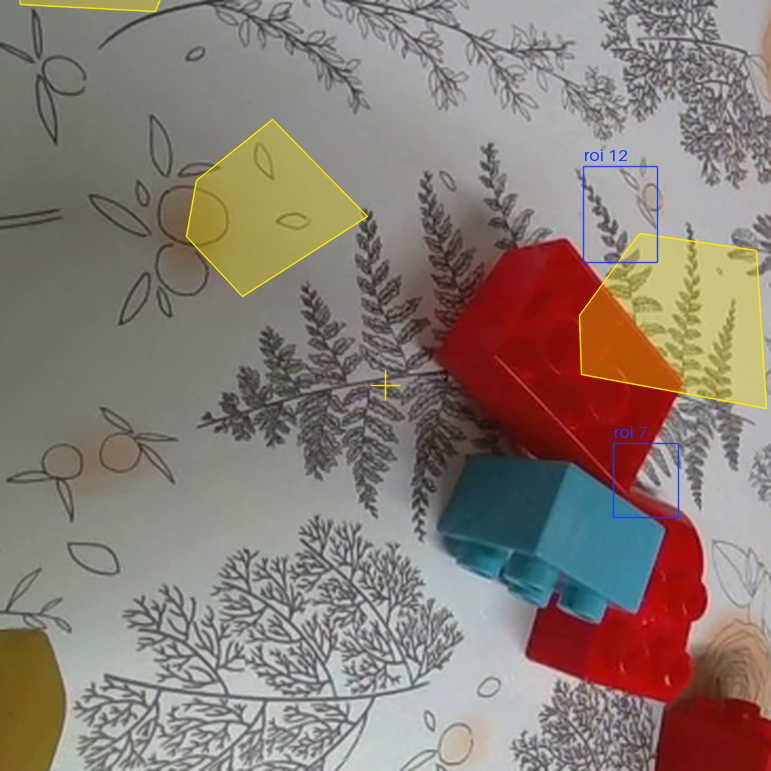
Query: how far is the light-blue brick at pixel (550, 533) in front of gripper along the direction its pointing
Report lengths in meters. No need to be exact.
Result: 0.05
